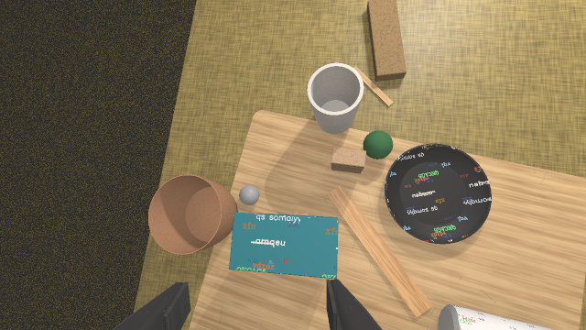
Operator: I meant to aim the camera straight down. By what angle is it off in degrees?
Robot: 13
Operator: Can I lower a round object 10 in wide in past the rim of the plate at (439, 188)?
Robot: No
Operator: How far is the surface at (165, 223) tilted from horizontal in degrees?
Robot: 87
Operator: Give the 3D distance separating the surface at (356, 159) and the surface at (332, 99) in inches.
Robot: 5
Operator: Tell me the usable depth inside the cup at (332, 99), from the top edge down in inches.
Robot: 3
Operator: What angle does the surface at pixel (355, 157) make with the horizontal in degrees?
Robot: 0
